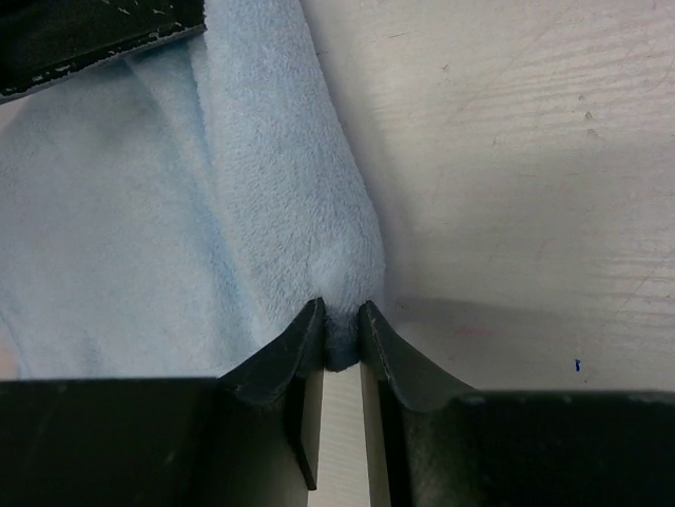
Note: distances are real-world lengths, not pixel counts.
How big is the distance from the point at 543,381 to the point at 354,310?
0.068 metres

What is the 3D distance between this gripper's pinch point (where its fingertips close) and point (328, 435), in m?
0.074

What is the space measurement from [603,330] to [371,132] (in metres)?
0.099

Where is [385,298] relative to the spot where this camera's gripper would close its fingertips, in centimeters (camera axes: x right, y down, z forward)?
(1.6, -0.3, 1.0)

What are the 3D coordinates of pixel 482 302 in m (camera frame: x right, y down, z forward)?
(0.047, 0.015, 0.142)

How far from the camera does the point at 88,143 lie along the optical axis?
20.1 centimetres

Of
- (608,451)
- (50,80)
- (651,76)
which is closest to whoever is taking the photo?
(608,451)

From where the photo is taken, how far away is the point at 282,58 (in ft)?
0.458

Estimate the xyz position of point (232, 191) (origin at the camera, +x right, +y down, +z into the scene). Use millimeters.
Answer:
(-42, -25, 153)

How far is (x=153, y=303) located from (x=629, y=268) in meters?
0.203

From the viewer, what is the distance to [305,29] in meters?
0.142

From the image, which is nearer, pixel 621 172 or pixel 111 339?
pixel 621 172

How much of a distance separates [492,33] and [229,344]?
6.27 inches

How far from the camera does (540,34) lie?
0.117 metres

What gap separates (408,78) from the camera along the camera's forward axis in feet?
0.448

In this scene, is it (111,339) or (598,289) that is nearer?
(598,289)

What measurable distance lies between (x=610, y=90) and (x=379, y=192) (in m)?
0.075

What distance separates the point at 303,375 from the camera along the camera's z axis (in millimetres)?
99

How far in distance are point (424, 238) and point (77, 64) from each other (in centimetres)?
12.7

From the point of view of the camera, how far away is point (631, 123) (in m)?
0.112

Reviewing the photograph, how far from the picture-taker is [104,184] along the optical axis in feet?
0.669

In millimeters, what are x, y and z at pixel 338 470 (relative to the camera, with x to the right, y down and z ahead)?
(-4, 97, 191)

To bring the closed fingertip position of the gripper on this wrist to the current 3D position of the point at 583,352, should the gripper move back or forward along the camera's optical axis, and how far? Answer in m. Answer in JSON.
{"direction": "back", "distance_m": 0.018}

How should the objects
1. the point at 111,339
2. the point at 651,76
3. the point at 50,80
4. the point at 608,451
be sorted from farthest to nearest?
the point at 111,339, the point at 50,80, the point at 651,76, the point at 608,451

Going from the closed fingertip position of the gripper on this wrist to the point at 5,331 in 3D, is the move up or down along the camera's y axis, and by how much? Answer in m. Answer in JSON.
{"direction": "down", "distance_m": 0.030}

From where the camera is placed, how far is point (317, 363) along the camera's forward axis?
13.0 centimetres

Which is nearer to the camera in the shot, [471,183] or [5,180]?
[471,183]
